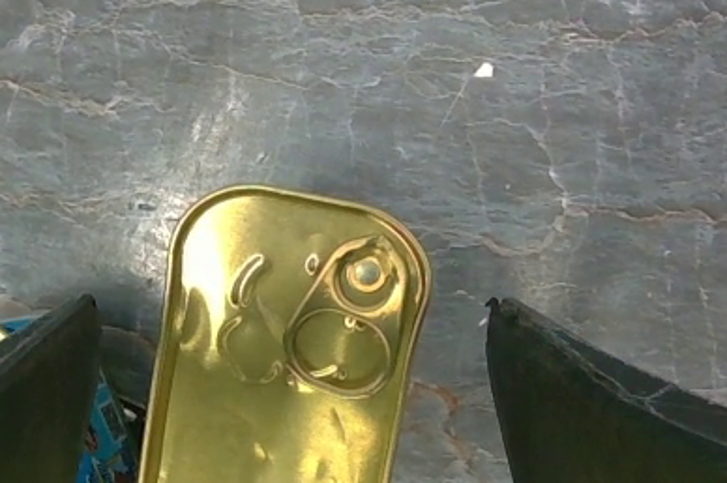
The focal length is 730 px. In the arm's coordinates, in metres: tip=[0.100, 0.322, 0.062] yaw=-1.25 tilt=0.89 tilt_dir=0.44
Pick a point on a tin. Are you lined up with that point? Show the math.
Tin: at (296, 294)
Spot straight below the gripper: (293, 322)
Gap right in the image ≈ 0.001 m
Gap up in the image ≈ 0.006 m
Image right, in the arm's axes = (cos(yaw), sin(yaw)) = (cos(-1.25), sin(-1.25)) = (0.315, -0.949)
Image up, in the arm's axes = (-sin(yaw), cos(yaw)) = (0.949, 0.315)
Move = gap right × image right + gap up × image up = 0.001 × (0.315, -0.949) + 0.006 × (0.949, 0.315) = (0.006, 0.001) m
Goal = tip + move = (0.100, 0.322) + (0.006, 0.001) = (0.106, 0.323) m
Length of the move = √(0.006² + 0.001²) = 0.006 m
Lined up (within 0.02 m)? 0.006 < 0.02, so yes
